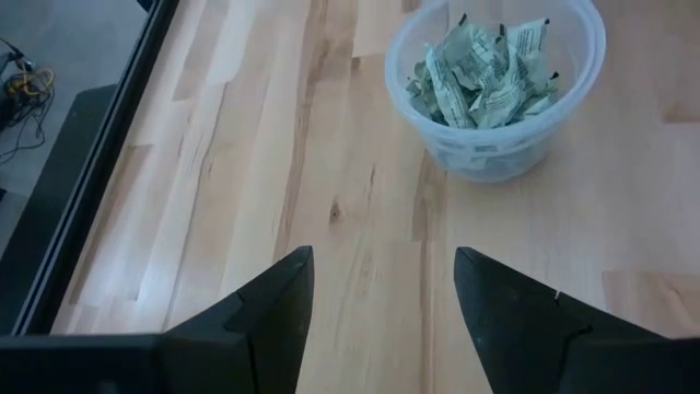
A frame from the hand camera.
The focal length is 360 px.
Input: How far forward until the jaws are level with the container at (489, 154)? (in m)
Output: 0.08
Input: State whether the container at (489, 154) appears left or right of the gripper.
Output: right
